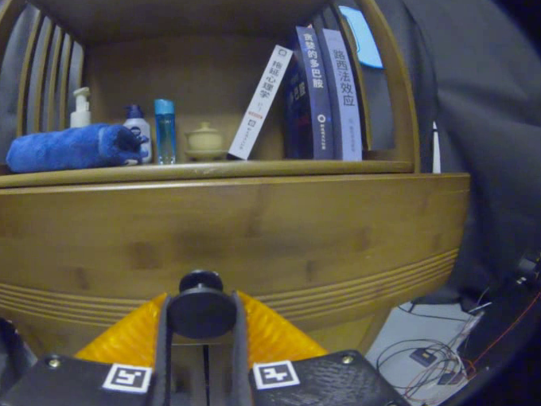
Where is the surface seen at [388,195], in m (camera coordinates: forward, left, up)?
(0.245, -0.121, 0.008)

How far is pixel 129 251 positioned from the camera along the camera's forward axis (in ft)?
0.57

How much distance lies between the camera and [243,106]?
569 mm

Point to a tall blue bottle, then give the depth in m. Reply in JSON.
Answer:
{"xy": [165, 131], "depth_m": 0.457}

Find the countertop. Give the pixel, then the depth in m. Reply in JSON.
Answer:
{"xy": [196, 173], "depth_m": 0.218}

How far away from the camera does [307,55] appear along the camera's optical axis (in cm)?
36.7

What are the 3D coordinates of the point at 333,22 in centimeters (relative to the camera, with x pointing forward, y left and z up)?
(36.3, -15.0, 37.4)

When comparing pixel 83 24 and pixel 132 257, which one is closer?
pixel 132 257

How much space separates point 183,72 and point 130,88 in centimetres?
13.2

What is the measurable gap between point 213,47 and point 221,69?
2.98 inches

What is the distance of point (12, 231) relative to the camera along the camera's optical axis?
5.33 inches

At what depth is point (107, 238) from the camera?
165 mm

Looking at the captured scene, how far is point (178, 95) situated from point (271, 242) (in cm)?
48.8

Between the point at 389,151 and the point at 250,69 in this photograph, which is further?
the point at 250,69

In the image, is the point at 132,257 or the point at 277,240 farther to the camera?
the point at 277,240

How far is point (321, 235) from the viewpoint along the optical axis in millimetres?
226

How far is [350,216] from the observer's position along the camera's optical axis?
0.23 metres

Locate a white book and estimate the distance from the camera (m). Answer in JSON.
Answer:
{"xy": [260, 100], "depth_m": 0.407}

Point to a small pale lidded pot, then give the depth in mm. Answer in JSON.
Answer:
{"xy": [204, 141], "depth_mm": 452}

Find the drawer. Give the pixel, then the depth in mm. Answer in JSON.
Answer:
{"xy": [196, 236], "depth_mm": 186}

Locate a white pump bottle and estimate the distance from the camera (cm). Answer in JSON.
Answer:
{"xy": [80, 107], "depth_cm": 37.9}

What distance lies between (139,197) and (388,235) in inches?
9.44

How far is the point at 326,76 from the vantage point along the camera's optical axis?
0.38 m
